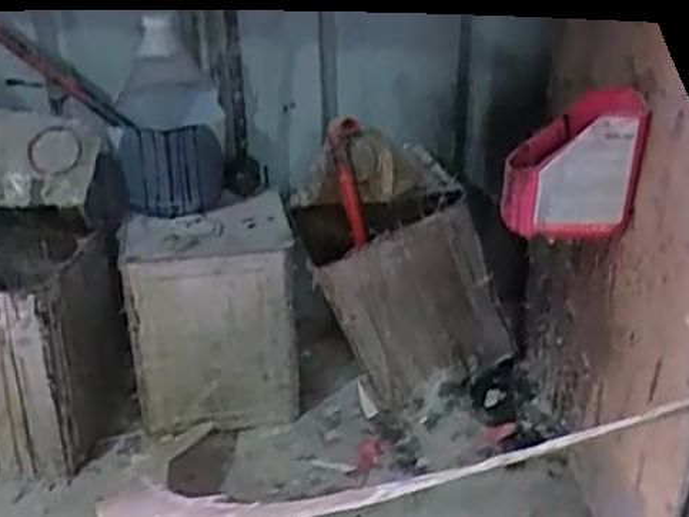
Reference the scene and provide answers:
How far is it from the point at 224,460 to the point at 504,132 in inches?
26.28

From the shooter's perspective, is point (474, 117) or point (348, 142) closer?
point (348, 142)

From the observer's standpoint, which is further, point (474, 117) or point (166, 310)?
point (474, 117)

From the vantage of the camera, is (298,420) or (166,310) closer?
(166,310)

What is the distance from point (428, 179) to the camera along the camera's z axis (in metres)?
1.152

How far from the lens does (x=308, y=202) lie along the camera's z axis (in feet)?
4.242

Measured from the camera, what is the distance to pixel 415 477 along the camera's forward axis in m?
1.190

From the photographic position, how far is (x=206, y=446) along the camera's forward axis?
121.7 cm

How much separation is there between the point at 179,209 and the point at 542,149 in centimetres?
58.7

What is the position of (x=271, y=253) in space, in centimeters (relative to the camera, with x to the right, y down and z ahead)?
(-10.2, -0.7, 118.9)

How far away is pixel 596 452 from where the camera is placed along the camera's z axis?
1030 mm

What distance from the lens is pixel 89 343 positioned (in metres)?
1.178

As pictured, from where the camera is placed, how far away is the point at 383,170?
1.220m

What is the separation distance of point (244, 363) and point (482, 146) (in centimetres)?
51.4

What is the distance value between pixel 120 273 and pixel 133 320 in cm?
7.0

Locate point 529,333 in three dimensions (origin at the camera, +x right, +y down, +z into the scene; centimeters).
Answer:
(28.2, 11.4, 127.9)

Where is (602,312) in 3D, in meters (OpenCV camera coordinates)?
(0.300, 0.062, 0.976)

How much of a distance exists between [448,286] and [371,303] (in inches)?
4.61

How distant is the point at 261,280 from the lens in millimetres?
1212

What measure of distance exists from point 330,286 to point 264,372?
0.174 metres

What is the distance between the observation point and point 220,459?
1.215 m
